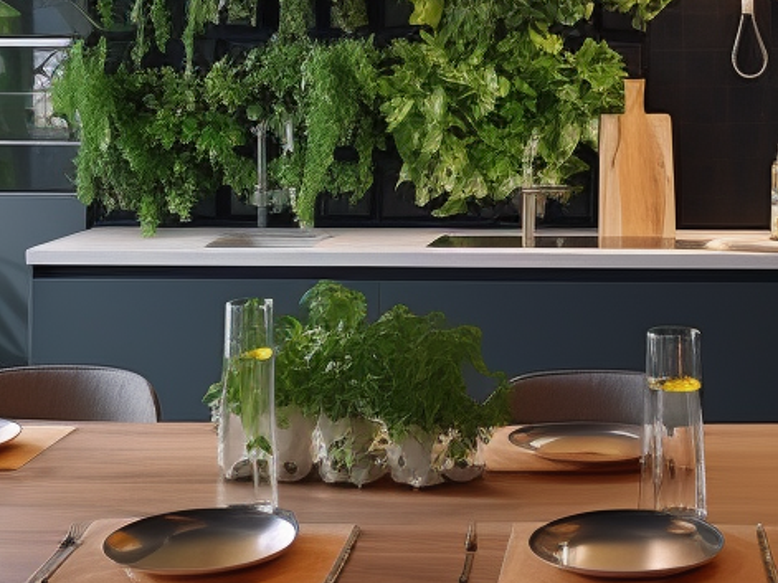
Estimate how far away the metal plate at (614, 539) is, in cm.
231.1
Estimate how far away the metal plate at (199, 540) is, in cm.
233.8
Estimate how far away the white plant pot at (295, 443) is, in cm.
271.7
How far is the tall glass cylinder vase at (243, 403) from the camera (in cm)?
253.3
